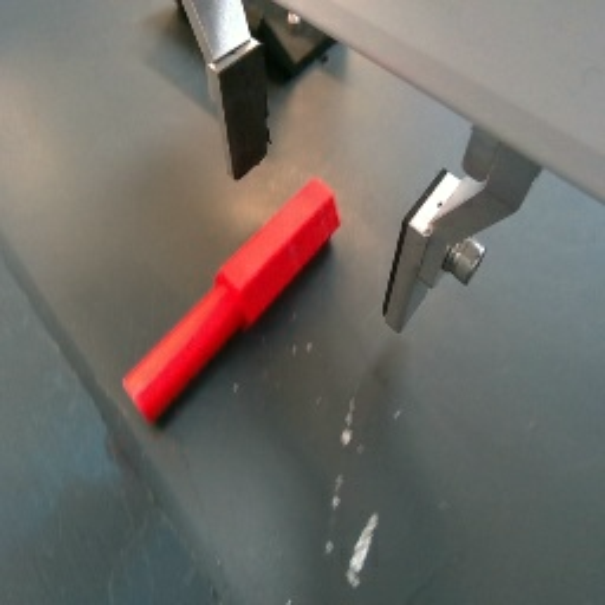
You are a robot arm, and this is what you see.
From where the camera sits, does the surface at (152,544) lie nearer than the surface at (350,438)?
Yes.
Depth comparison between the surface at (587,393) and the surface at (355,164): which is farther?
The surface at (355,164).
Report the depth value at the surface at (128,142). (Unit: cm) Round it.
~21 centimeters.
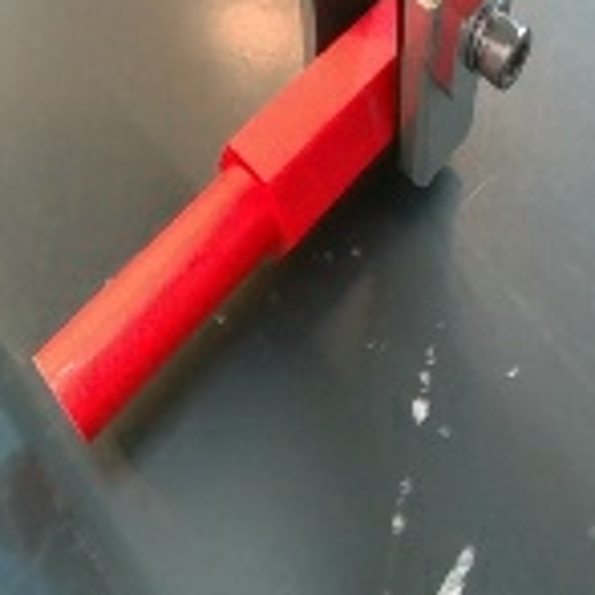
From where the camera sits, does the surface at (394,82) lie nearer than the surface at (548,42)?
Yes.
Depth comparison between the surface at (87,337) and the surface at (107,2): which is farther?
The surface at (107,2).
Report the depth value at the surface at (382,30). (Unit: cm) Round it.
~14 centimeters.
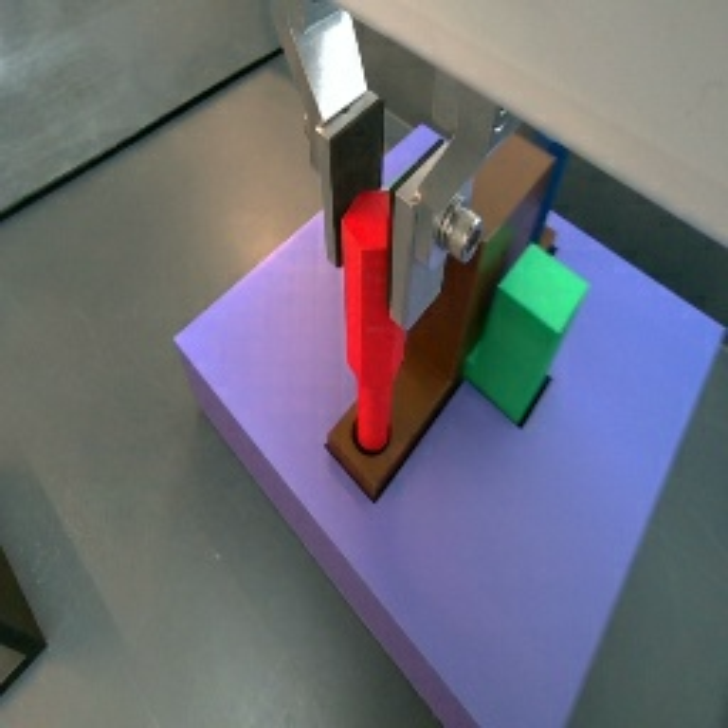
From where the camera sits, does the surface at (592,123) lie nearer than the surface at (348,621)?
Yes.
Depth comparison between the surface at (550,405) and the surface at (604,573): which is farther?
The surface at (550,405).
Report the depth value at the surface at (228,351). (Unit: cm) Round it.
~25 centimeters.
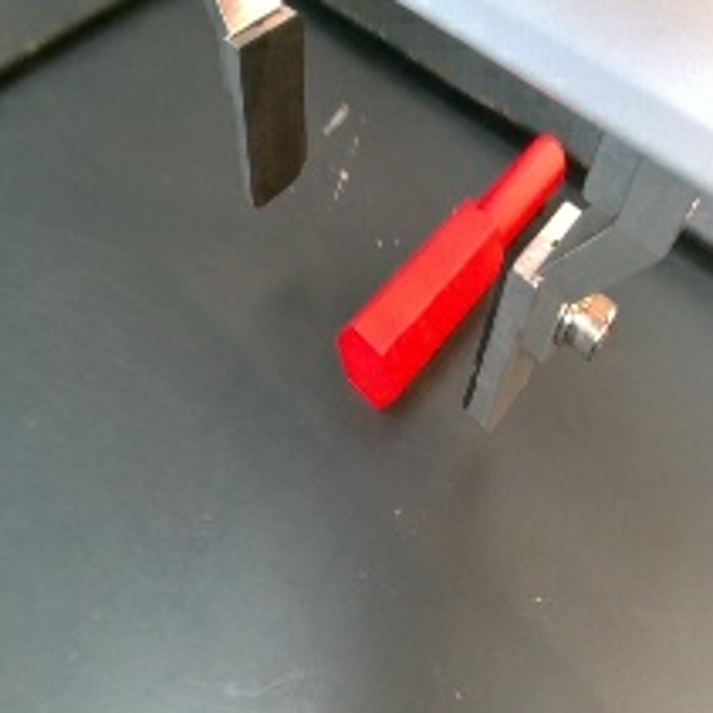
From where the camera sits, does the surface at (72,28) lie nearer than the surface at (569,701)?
No.
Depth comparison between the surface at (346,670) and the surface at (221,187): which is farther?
The surface at (221,187).
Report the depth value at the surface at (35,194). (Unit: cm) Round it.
~19 centimeters.
